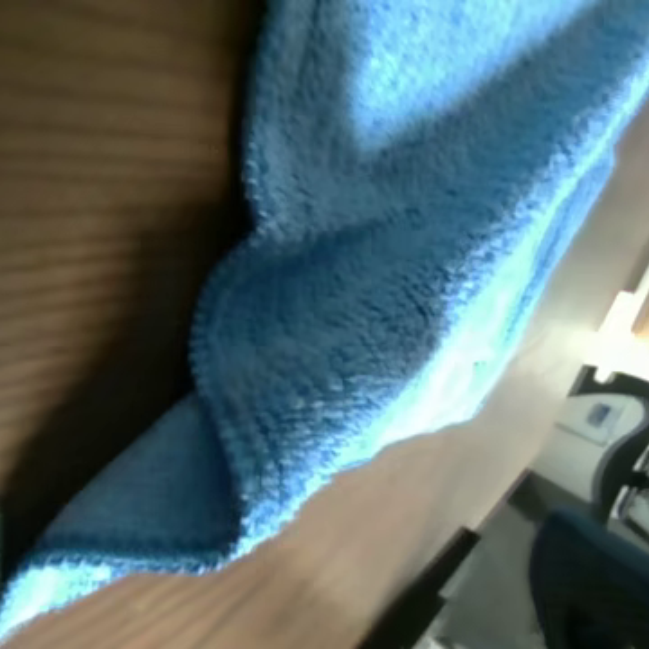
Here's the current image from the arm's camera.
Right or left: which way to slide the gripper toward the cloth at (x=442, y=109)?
right
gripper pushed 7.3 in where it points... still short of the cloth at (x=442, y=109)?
nope
